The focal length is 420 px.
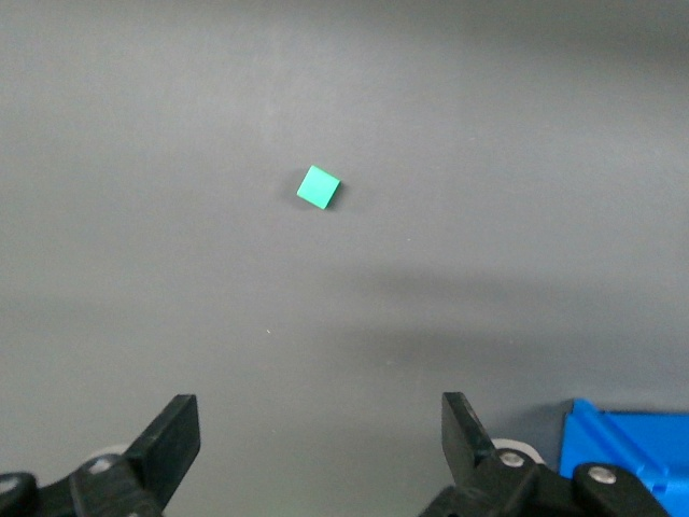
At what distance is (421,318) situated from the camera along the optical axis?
52.3 centimetres

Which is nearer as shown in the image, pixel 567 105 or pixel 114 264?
pixel 567 105

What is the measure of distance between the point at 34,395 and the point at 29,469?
0.115 metres

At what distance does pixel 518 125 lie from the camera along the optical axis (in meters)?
0.474

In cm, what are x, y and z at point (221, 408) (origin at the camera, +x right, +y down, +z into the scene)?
(-17.0, 19.5, 55.6)

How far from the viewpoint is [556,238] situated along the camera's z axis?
499mm

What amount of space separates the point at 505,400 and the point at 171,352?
0.440m

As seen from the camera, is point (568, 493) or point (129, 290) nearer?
point (568, 493)

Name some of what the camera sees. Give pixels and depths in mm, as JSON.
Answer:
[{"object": "table", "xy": [319, 427], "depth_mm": 558}]

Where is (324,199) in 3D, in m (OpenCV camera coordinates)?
(-0.026, -0.071, 0.469)

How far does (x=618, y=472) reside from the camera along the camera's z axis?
3.77 inches

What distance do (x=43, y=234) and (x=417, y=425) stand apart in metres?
0.536

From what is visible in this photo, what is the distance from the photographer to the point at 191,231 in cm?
50.9

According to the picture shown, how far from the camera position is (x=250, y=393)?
0.551 meters

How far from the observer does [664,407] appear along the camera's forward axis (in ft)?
1.767

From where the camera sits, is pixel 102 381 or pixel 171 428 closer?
pixel 171 428

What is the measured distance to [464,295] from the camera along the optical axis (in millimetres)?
516

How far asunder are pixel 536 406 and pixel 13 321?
2.273 ft
